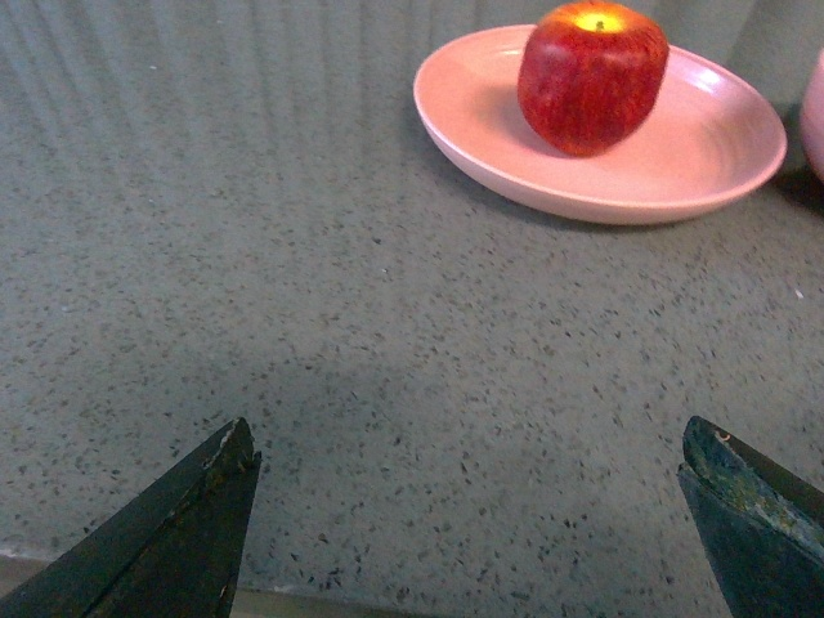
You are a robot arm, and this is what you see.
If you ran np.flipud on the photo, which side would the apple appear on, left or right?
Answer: right
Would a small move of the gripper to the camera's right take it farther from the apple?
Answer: no
